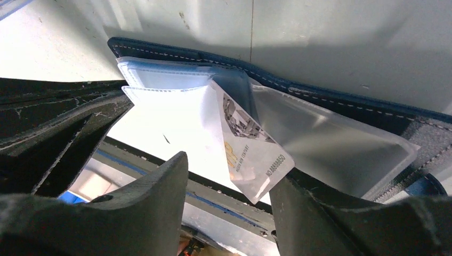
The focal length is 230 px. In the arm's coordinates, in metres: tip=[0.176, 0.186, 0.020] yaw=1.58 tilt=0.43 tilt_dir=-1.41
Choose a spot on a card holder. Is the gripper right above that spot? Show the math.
Card holder: pixel (422, 125)
Spot straight below the gripper: (234, 141)
Gap right in the picture ~ 0.075 m
Gap up in the picture ~ 0.066 m
Picture right, in the arm's axes = (cos(yaw), sin(yaw)) = (cos(1.58), sin(1.58)) = (-0.009, 1.000)
Picture up, in the arm's axes = (-sin(yaw), cos(yaw)) = (-1.000, -0.009)
Move = gap right * picture right + gap up * picture up = 0.075 * (-0.009, 1.000) + 0.066 * (-1.000, -0.009) = (-0.067, 0.074) m
New position = tip + move = (0.176, 0.186) + (-0.067, 0.074) = (0.109, 0.260) m
Distance to move = sqrt((-0.067)**2 + 0.074**2) = 0.100 m
Lined up (within 0.02 m)? 0.100 >= 0.02, so no
